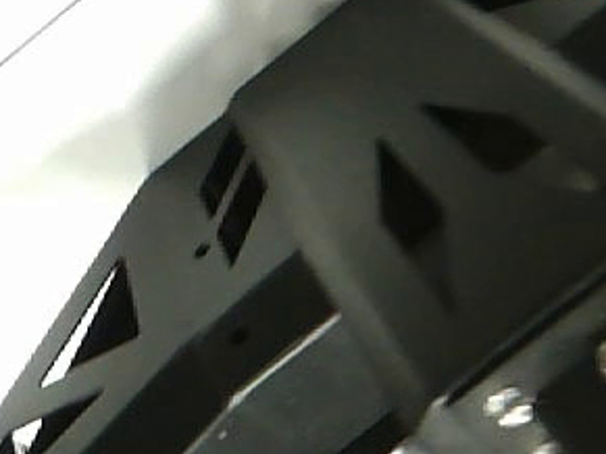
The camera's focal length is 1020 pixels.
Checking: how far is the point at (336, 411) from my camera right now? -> It's 33.0 cm away.
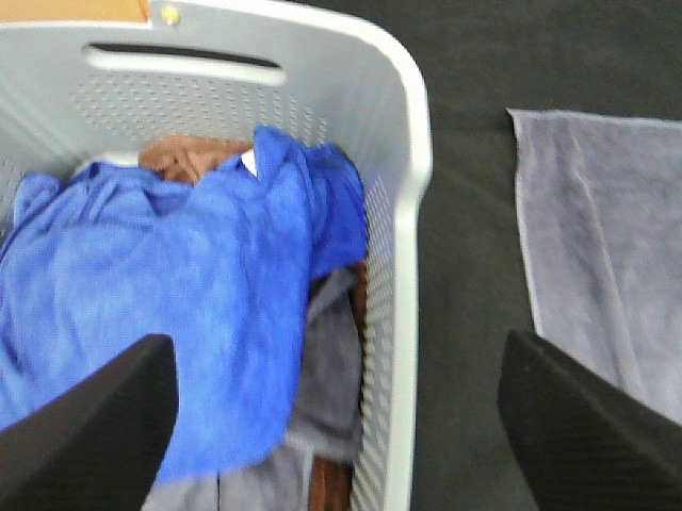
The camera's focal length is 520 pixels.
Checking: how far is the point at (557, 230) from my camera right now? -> It's 45.1 cm away.
